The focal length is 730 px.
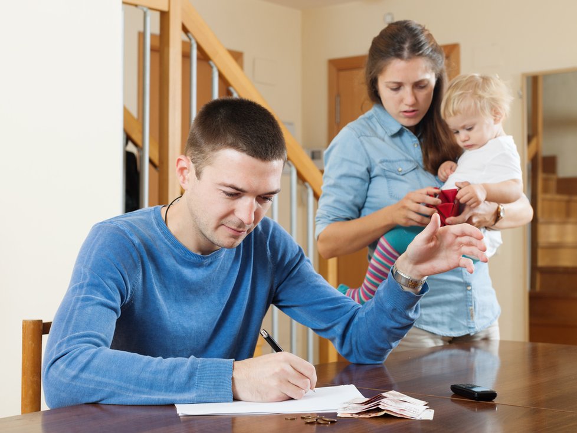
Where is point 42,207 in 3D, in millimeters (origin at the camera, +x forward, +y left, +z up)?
(2195, 738, 26)

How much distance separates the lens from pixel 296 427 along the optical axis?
3.35 ft

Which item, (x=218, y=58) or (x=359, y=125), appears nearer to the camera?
(x=359, y=125)

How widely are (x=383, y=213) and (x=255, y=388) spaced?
0.77 m

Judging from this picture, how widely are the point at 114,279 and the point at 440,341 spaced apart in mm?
931

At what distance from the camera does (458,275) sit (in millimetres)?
1867

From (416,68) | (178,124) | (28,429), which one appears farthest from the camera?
(178,124)

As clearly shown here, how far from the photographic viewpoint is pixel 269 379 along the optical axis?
3.79ft

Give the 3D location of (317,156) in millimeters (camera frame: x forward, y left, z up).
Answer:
(5301, -207, 438)

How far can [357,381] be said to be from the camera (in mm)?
1378

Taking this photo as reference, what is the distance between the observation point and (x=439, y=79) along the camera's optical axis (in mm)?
2020

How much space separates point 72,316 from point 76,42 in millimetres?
1348

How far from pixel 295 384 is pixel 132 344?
357mm

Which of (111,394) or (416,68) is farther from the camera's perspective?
(416,68)

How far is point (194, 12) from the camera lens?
2.85m

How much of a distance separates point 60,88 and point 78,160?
0.73ft

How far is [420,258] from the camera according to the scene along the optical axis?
142cm

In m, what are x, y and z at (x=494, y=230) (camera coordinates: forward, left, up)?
(2.02, -0.57, -0.04)

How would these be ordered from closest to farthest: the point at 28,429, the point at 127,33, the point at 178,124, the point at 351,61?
the point at 28,429 → the point at 178,124 → the point at 127,33 → the point at 351,61

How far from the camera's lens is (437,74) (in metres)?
1.99

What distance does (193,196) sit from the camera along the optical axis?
4.54 feet

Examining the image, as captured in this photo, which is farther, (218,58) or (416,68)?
(218,58)

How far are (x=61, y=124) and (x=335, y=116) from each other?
3296mm
